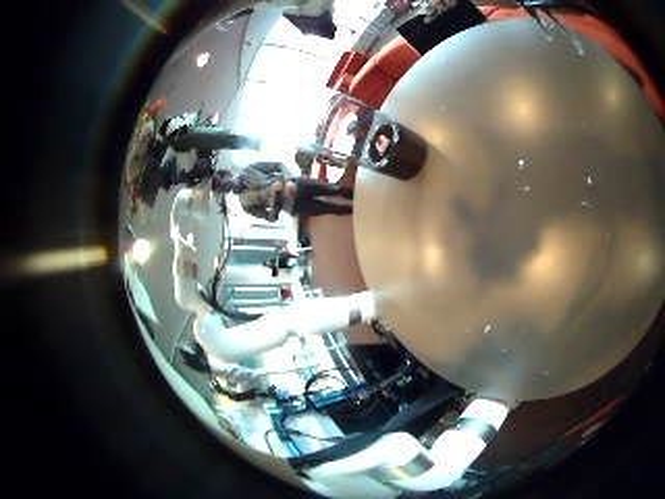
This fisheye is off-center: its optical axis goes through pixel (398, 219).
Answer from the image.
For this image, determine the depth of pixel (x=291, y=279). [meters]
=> 3.715 meters.
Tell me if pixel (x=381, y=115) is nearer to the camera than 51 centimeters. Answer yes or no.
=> Yes.
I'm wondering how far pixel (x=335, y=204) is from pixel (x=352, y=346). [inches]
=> 53.5 inches.
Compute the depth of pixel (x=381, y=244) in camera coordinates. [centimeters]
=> 42.8 centimeters.
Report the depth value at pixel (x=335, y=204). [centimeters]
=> 153.8 centimeters.
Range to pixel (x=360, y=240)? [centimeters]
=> 51.6 centimeters.
